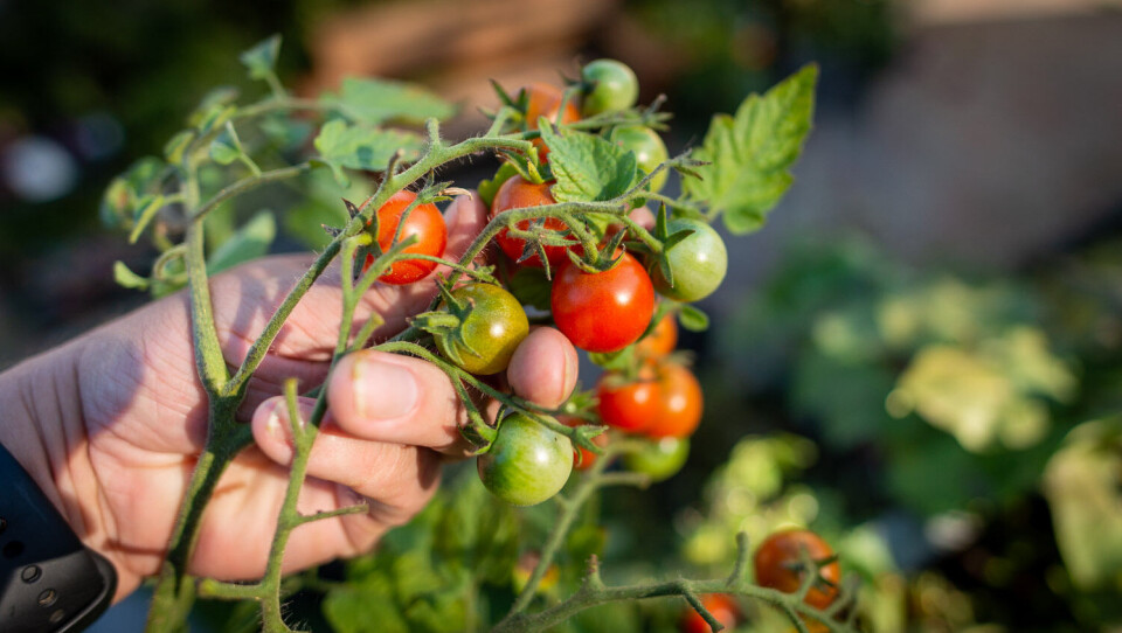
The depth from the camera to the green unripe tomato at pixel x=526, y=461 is 17.9 centimeters.
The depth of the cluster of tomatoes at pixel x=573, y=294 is 18.2 centimeters.
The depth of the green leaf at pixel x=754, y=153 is 21.5 centimeters.
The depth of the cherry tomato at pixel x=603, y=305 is 17.7 centimeters.
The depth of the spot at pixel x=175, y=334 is 22.6 centimeters.
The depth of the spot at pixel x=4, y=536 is 20.8 centimeters.
